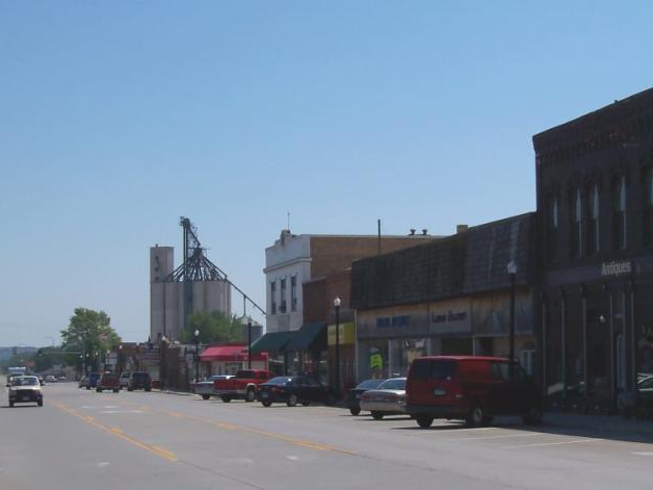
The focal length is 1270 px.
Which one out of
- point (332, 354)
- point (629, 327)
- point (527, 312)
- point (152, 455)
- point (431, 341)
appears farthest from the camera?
point (332, 354)

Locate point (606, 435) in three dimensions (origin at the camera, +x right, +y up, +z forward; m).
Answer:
(6.93, -4.71, 31.47)

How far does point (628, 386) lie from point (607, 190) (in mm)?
6346

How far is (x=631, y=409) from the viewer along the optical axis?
3718 centimetres

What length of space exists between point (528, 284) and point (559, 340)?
287cm

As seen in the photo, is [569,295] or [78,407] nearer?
[569,295]

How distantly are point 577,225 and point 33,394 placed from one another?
30524 millimetres

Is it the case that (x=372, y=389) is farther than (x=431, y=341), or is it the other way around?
(x=431, y=341)

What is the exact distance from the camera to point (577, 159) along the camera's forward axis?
4302cm

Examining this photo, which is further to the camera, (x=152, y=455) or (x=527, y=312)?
(x=527, y=312)

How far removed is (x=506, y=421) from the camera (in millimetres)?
38387

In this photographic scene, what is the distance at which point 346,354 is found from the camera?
227 ft

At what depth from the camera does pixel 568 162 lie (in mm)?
43707

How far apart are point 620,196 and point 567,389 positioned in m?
6.95

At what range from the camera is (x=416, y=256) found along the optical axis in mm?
57840

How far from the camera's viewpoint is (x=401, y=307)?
6008cm

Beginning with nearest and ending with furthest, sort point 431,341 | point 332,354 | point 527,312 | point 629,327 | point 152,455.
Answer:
point 152,455 < point 629,327 < point 527,312 < point 431,341 < point 332,354

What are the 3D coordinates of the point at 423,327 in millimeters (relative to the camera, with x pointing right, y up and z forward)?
(4353, -3680, 56875)

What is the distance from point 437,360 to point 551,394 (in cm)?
1003

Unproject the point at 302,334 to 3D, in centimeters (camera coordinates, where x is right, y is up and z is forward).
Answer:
(-144, -527, 7474)

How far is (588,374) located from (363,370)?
85.1 feet

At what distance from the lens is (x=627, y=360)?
39.0 meters

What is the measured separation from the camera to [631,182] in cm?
3931
